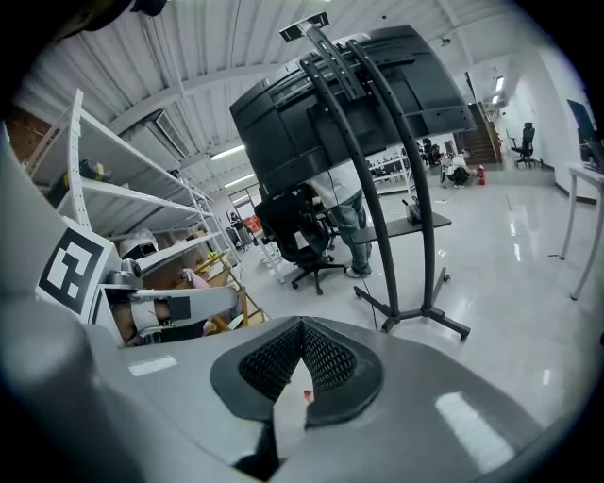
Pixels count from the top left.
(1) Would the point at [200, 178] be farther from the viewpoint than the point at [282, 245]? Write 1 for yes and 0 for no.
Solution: 1
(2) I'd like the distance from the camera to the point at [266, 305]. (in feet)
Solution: 5.0
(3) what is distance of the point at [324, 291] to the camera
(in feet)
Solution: 4.5
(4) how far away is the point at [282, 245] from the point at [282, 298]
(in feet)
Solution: 2.1
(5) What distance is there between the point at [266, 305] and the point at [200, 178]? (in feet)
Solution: 13.6
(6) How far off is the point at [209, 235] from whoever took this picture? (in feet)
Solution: 5.9
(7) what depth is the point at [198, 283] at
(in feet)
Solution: 2.3
